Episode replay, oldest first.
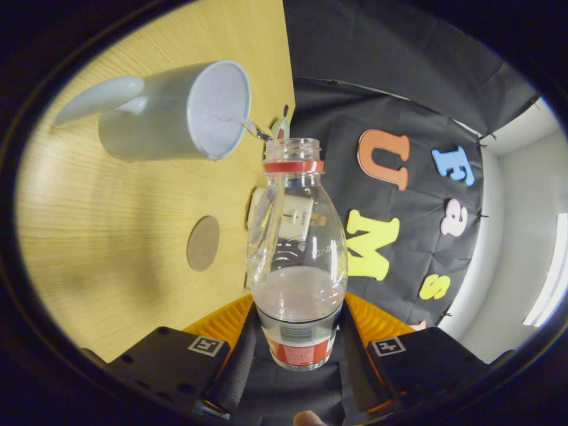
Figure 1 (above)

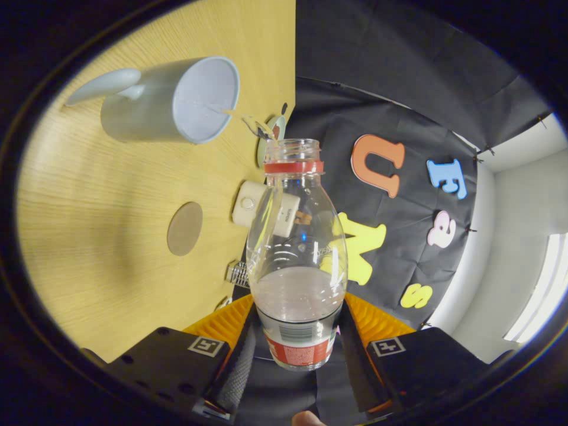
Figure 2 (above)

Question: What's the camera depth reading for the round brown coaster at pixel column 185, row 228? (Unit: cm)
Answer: 29.6

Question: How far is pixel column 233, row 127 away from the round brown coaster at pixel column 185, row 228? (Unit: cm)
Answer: 24.9

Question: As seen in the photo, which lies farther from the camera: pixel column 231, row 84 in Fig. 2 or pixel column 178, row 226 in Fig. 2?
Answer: pixel column 178, row 226 in Fig. 2

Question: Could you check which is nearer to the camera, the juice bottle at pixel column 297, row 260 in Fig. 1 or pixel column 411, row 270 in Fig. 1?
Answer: juice bottle at pixel column 297, row 260 in Fig. 1

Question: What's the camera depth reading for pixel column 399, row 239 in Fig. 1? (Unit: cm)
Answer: 81.9

